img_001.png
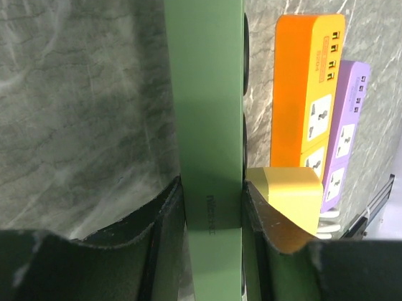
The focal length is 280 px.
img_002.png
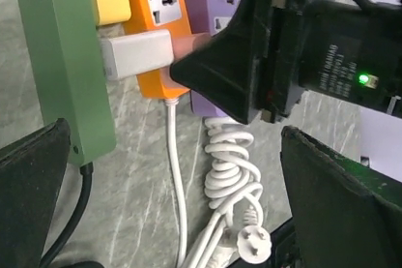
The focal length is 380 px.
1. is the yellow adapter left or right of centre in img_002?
Left
